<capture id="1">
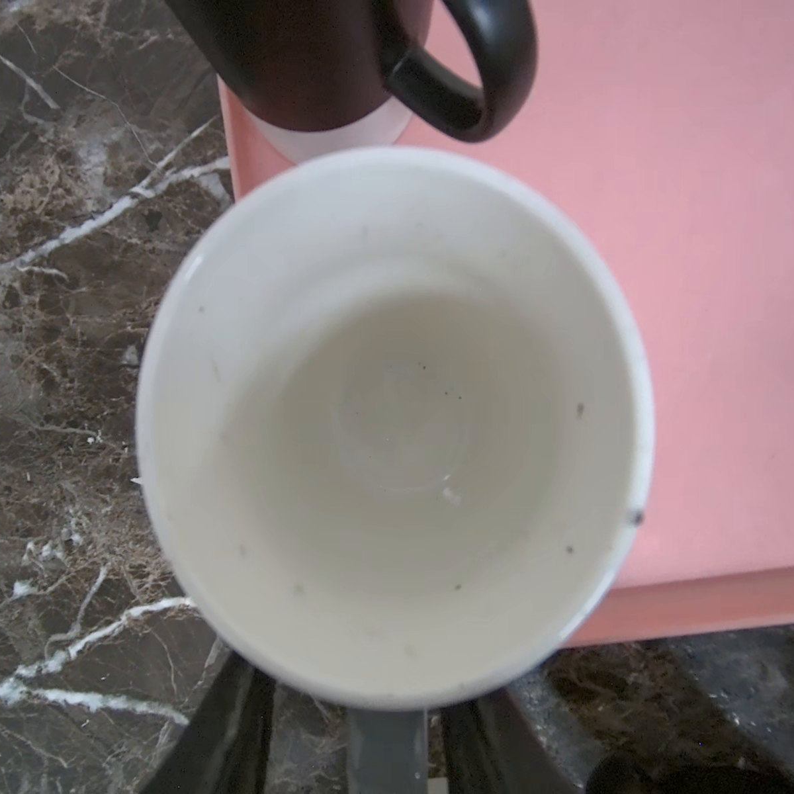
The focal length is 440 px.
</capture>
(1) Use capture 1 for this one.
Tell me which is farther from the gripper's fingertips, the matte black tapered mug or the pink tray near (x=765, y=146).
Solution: the pink tray
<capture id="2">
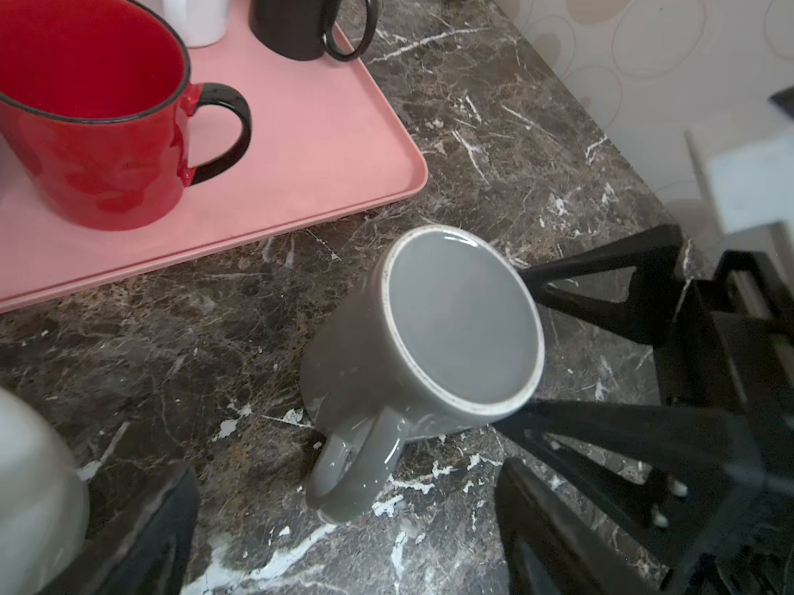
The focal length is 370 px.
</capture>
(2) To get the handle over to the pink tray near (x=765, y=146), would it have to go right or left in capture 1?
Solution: right
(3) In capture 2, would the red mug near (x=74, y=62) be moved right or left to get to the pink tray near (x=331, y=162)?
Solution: right
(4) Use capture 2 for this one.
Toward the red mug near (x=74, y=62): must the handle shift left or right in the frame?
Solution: left
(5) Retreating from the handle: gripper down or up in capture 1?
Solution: down
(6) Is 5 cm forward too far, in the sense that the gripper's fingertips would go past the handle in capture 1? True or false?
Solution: false
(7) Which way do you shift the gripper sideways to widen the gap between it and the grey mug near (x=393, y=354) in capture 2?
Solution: left
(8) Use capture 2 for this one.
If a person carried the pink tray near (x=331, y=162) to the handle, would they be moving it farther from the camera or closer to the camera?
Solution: closer
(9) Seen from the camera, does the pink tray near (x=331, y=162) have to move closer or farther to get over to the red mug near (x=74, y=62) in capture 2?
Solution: closer
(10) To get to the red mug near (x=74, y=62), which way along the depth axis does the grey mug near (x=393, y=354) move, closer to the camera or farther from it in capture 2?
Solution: farther
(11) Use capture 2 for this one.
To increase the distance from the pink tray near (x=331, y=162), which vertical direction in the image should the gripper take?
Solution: down
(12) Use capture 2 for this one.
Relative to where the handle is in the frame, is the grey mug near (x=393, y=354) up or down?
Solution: up
